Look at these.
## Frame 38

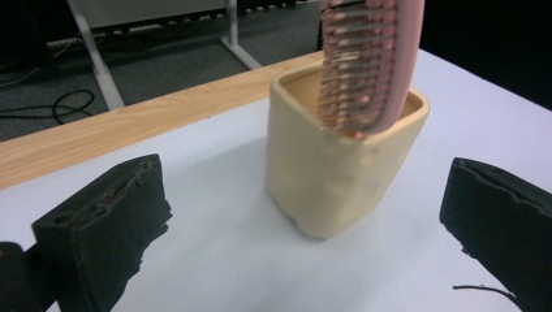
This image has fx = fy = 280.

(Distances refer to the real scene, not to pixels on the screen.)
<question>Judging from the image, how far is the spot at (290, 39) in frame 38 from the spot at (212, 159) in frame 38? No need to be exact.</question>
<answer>180 cm.</answer>
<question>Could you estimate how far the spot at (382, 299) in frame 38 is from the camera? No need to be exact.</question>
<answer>20 cm.</answer>
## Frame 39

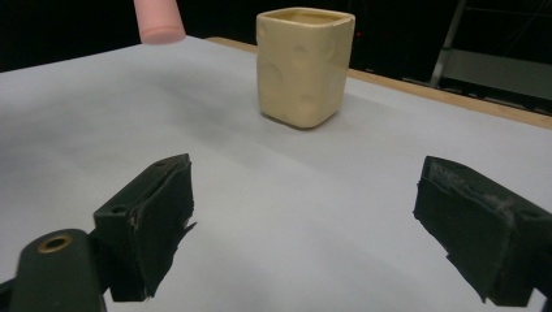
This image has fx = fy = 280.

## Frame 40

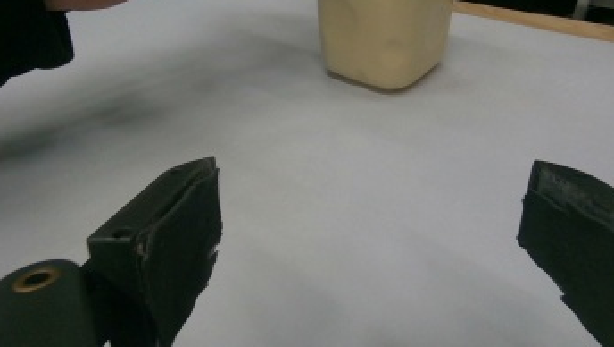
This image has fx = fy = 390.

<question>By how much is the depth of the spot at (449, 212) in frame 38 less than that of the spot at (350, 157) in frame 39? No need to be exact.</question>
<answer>19 cm.</answer>
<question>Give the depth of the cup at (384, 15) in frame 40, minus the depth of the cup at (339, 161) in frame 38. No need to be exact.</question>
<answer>9 cm.</answer>
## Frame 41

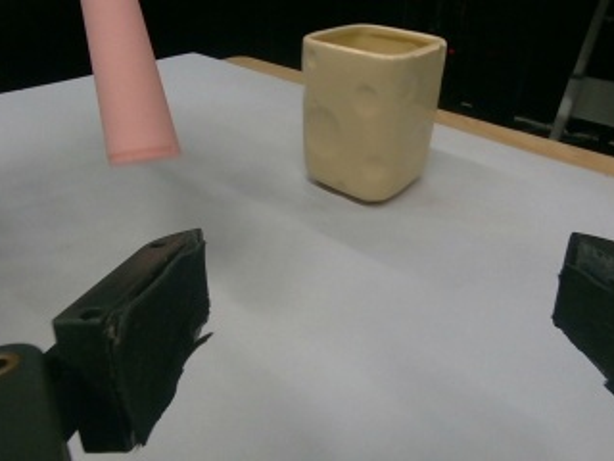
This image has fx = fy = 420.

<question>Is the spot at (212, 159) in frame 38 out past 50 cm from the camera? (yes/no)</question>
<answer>No.</answer>
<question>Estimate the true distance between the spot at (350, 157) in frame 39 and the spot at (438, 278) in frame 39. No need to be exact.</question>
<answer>13 cm.</answer>
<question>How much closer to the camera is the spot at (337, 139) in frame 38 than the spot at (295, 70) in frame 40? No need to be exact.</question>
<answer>19 cm.</answer>
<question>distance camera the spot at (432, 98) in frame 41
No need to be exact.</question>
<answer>30 cm.</answer>
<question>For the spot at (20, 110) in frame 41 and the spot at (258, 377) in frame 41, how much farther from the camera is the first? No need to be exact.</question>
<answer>27 cm.</answer>
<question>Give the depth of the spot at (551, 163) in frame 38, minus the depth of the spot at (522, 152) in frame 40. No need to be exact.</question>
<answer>8 cm.</answer>
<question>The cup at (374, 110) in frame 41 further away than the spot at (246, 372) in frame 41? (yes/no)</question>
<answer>Yes.</answer>
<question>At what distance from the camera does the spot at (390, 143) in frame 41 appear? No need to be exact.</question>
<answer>28 cm.</answer>
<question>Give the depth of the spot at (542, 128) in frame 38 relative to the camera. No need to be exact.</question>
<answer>35 cm.</answer>
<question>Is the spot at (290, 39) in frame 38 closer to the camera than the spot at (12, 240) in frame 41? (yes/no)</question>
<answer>No.</answer>
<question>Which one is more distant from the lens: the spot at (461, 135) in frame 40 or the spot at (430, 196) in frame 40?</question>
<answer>The spot at (461, 135) in frame 40.</answer>
